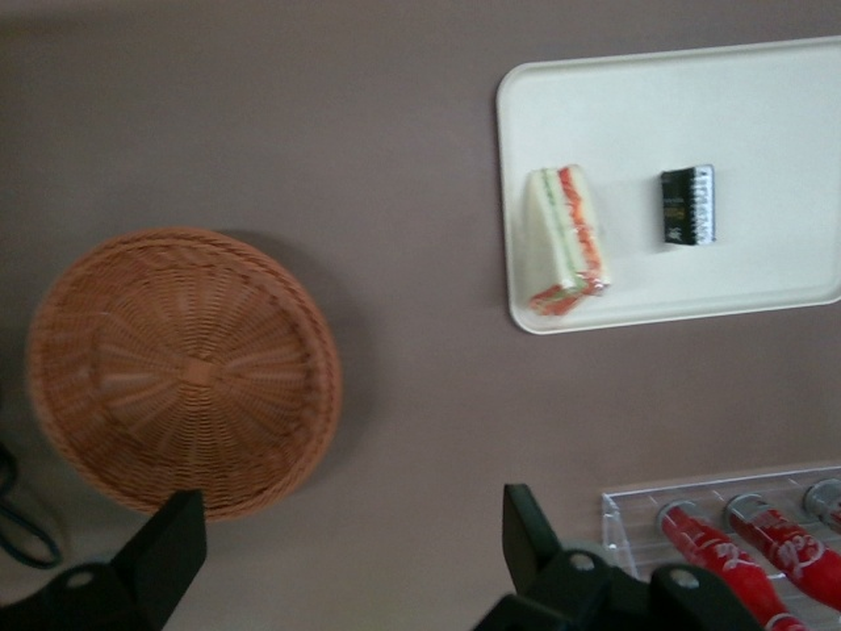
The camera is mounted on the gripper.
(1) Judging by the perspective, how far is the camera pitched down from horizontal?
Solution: 79 degrees
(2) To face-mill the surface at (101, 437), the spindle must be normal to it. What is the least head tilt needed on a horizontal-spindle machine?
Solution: 32 degrees
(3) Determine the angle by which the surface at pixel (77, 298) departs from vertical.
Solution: 38 degrees
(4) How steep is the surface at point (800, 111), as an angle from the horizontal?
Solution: 0 degrees
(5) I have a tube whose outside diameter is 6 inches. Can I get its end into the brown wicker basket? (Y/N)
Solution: Y
